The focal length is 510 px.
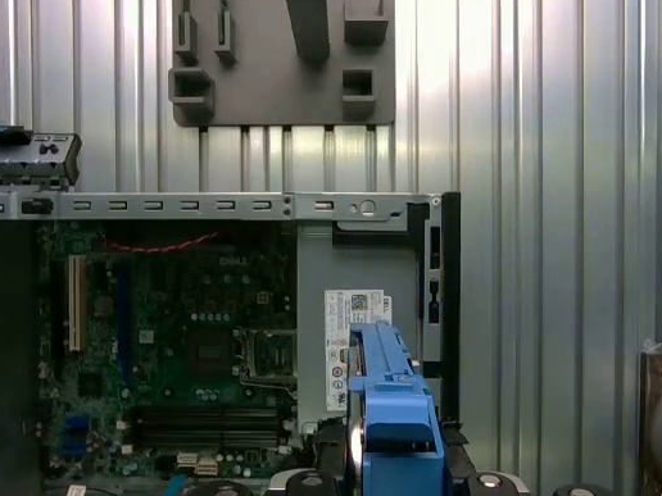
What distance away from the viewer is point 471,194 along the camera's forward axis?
1.568 feet

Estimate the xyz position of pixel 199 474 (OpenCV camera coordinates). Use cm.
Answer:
(-11.6, 20.1, 44.8)

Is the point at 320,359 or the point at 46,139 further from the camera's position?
the point at 46,139

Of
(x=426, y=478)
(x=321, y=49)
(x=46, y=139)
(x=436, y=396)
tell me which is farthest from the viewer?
(x=321, y=49)

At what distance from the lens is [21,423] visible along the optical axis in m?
0.448

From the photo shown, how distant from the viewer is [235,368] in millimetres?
465

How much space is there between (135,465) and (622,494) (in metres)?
0.465

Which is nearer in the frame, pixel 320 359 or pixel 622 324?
pixel 320 359

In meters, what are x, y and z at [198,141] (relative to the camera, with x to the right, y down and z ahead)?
(-0.125, -0.100, 0.485)

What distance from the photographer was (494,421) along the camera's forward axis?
0.477 meters

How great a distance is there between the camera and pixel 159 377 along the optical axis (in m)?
0.469

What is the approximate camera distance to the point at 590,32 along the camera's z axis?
1.557 feet

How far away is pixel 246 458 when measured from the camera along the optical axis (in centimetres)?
46.2

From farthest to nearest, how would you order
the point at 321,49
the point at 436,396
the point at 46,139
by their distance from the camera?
the point at 321,49, the point at 46,139, the point at 436,396

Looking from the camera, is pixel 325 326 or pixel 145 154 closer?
pixel 325 326

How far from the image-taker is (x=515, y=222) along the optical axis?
477 millimetres

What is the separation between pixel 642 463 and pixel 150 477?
1.532 feet

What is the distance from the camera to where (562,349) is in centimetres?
47.5

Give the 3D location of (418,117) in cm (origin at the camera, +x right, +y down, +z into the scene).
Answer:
(8.4, -12.4, 48.0)

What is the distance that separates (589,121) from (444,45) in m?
0.156

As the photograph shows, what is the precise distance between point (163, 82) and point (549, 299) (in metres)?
0.421

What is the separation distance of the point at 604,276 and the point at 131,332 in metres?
0.448

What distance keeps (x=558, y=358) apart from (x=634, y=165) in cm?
19.8
